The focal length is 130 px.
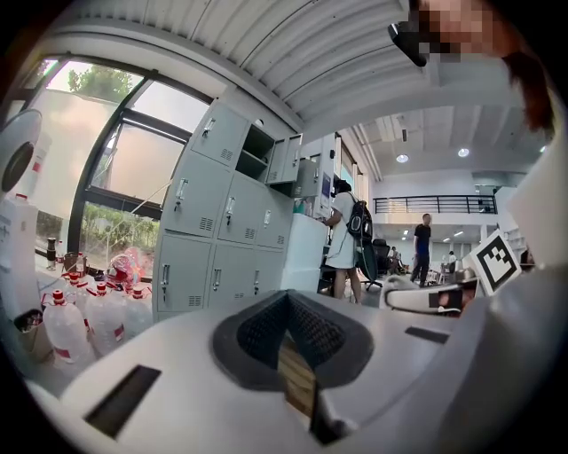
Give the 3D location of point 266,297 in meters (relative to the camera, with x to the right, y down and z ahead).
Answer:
(-0.014, 0.054, 0.093)

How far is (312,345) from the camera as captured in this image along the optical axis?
7.0cm

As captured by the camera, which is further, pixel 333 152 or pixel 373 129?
pixel 373 129

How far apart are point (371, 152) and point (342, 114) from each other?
4.64 m

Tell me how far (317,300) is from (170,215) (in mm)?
765

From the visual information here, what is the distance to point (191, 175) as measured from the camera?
2.017ft

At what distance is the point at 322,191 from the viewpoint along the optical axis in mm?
2489

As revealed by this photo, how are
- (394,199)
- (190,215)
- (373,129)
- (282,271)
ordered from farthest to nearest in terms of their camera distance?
(394,199)
(373,129)
(282,271)
(190,215)

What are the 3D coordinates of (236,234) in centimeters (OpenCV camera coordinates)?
(-31.1, 5.2, 82.3)

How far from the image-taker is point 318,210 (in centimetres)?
235.4

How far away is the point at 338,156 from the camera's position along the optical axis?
12.301ft

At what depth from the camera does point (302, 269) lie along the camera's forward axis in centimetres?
120.1

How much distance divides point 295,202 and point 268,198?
35.2 cm

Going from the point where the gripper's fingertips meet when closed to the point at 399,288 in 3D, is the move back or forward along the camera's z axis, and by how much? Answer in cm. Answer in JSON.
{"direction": "forward", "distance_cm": 4.2}

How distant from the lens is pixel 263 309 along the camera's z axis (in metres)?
0.08

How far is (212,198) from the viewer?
2.325 ft

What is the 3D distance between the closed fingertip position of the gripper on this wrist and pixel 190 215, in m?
0.74

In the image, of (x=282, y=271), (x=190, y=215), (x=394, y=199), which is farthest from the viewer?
(x=394, y=199)

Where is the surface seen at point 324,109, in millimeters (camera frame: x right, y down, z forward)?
(579, -1738, 1564)

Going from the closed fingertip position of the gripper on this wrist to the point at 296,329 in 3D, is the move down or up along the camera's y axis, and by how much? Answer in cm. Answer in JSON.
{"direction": "down", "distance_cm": 2.6}

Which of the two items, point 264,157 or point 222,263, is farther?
point 264,157

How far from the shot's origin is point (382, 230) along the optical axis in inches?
210.54

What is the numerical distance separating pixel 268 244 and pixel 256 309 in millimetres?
938

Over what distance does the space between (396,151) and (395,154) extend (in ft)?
0.66

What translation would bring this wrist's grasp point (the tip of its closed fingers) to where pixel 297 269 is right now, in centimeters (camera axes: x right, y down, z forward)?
(10.4, 33.0, 104.9)

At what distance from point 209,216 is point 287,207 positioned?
640mm

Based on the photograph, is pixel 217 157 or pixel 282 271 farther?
pixel 282 271
